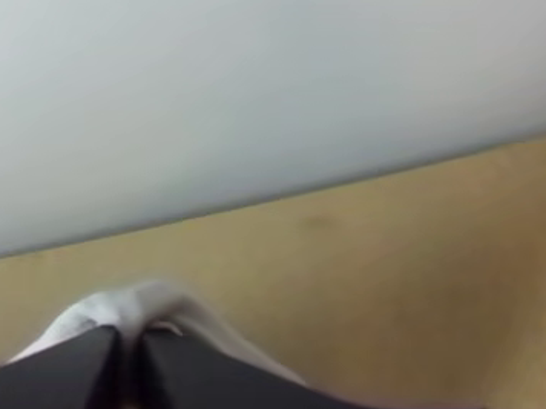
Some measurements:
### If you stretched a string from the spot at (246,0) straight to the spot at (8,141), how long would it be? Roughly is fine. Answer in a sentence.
A string stretched from the spot at (246,0) to the spot at (8,141) would measure 0.26 m.

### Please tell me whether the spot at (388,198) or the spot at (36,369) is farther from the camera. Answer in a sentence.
Of the spot at (388,198) and the spot at (36,369), the one farther from the camera is the spot at (388,198).

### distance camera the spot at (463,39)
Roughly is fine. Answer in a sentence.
The camera sees the spot at (463,39) at a depth of 0.45 m.

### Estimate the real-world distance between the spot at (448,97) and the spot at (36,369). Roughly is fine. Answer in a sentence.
A straight line from the spot at (448,97) to the spot at (36,369) would be 0.49 m long.

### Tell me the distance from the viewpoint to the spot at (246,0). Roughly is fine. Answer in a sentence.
The camera sees the spot at (246,0) at a depth of 0.40 m.

